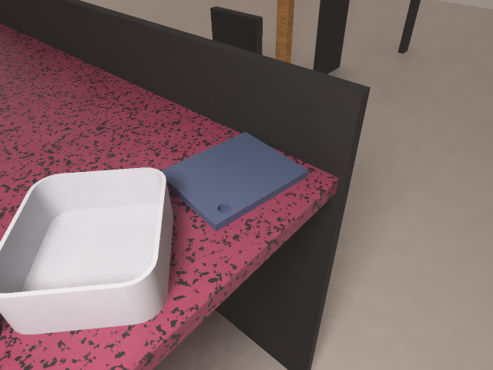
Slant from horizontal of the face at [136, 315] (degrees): 90
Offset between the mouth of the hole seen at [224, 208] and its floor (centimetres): 0.9
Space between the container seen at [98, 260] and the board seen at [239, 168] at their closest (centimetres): 2.2
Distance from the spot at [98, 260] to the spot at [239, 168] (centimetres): 22.2
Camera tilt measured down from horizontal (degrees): 40
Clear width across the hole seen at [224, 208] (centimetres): 1.7
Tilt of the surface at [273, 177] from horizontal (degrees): 0
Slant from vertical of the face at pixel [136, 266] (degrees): 90
